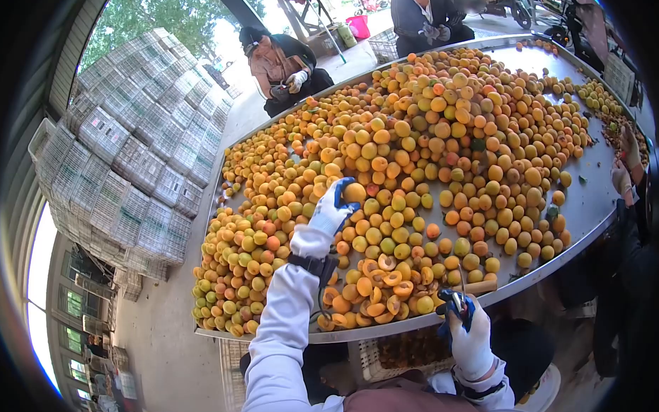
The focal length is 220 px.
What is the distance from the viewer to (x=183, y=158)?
1.780 metres

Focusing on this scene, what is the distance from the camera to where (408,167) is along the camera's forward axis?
58.7 centimetres

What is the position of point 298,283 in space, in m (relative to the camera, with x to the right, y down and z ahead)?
(-0.056, 0.139, 0.367)

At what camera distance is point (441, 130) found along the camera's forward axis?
0.503 meters

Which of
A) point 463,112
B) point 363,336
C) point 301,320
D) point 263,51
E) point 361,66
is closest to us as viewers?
point 301,320

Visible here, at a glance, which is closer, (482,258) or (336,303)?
(482,258)

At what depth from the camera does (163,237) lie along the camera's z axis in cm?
152.2

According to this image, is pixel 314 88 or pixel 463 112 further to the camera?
pixel 314 88

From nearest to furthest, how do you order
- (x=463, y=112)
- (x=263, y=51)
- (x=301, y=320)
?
1. (x=301, y=320)
2. (x=463, y=112)
3. (x=263, y=51)

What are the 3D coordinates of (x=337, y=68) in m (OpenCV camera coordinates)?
(0.082, -1.489, 2.005)

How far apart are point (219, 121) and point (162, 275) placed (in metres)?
2.134

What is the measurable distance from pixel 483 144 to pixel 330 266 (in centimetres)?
50.6

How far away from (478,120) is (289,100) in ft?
3.166

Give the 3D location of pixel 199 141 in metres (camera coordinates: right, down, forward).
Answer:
(-1.481, -0.729, 2.062)

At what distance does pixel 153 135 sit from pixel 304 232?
2.071 meters

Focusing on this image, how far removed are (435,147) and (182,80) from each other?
3027 millimetres

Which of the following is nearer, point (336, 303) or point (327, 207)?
point (327, 207)

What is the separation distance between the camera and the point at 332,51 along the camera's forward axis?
6.865 feet

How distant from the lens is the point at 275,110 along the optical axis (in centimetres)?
113.2

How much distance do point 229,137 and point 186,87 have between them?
100.9cm

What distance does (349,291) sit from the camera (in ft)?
1.621

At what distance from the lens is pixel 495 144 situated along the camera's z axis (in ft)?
1.374

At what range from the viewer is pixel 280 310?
353 mm
